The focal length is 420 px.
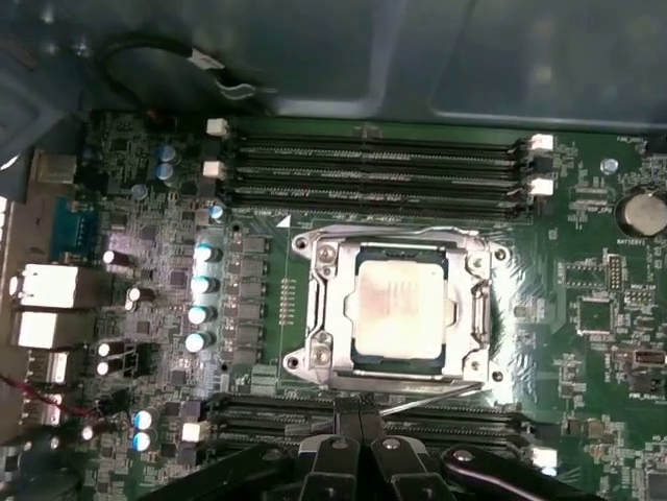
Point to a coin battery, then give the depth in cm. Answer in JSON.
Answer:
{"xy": [638, 214], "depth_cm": 19.0}

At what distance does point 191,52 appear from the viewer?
6.27 inches

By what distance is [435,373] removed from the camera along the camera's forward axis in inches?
7.32

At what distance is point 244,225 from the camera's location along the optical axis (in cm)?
20.0

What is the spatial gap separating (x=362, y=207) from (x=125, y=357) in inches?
5.02

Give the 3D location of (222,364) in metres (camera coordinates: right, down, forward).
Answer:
(-0.051, 0.051, 0.193)

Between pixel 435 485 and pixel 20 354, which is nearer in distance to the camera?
pixel 435 485

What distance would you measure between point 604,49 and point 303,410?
0.183 m

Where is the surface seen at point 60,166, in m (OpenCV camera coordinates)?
(-0.118, -0.039, 0.179)

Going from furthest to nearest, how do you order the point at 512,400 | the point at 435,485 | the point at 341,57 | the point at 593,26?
the point at 512,400 → the point at 341,57 → the point at 593,26 → the point at 435,485

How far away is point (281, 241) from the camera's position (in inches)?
7.81

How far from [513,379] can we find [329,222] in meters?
0.112

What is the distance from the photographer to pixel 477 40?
0.141m

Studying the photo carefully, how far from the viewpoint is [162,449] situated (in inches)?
7.44

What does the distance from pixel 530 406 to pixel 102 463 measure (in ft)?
0.653

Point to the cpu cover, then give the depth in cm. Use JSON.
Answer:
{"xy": [336, 303], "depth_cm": 18.9}

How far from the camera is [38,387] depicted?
18.0cm

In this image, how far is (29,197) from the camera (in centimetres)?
17.5

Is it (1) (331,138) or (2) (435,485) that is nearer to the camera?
(2) (435,485)
